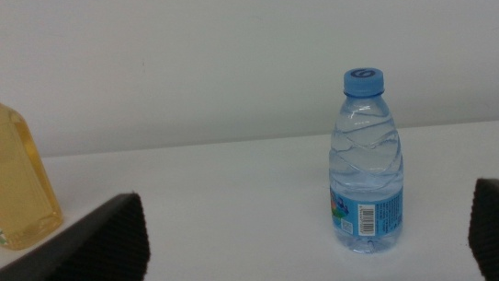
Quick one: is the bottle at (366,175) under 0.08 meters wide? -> yes
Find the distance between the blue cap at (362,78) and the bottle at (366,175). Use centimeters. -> around 7.8 centimeters
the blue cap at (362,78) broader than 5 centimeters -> no
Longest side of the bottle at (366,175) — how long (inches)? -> around 6.4 inches
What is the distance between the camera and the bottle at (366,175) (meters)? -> around 0.332 meters
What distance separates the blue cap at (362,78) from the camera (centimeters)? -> around 31.2 centimeters
